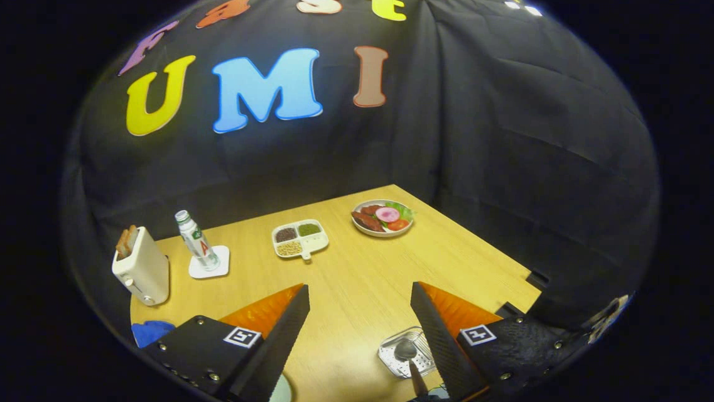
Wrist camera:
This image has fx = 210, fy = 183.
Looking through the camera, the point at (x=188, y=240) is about 14.3 inches away.
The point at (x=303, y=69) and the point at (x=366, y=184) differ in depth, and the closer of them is the point at (x=303, y=69).
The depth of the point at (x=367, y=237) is 23.4 inches.
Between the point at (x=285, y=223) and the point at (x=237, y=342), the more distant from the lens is the point at (x=285, y=223).
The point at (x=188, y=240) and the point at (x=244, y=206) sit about 12.2 inches from each other.
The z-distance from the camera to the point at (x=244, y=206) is 26.1 inches.
